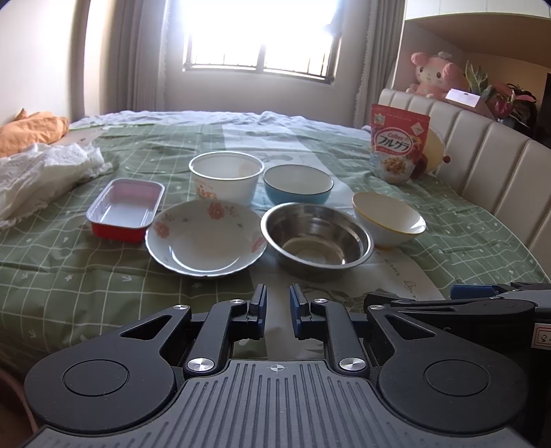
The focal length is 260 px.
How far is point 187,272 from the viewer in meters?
0.317

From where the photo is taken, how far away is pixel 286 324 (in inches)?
11.62

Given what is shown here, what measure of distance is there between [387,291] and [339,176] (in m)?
0.456

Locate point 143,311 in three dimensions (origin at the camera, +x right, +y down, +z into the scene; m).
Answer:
(-0.163, 0.102, 0.273)

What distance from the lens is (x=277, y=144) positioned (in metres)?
0.920

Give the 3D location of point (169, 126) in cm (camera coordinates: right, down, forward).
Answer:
(-47.5, -44.9, 101.3)

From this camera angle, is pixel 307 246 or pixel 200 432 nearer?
pixel 200 432

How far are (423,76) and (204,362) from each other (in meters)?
1.829

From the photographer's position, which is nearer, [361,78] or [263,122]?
[263,122]

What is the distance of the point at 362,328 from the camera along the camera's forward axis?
9.2 centimetres

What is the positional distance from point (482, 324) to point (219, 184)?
0.420 meters

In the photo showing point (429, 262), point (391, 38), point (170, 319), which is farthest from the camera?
point (391, 38)

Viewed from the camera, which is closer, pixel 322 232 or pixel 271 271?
pixel 271 271

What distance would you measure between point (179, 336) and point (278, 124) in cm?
130.2

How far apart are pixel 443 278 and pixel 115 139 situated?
44.45 inches

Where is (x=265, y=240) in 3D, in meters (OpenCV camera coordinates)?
(-0.016, 0.018, 0.378)

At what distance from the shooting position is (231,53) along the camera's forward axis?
1985 mm

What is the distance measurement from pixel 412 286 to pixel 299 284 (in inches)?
7.53

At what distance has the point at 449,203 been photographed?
71.2 centimetres

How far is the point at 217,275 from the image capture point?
311mm

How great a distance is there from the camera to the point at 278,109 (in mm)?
2241

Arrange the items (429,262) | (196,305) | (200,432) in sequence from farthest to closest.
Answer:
(429,262) > (196,305) > (200,432)

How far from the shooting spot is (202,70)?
6.472 feet
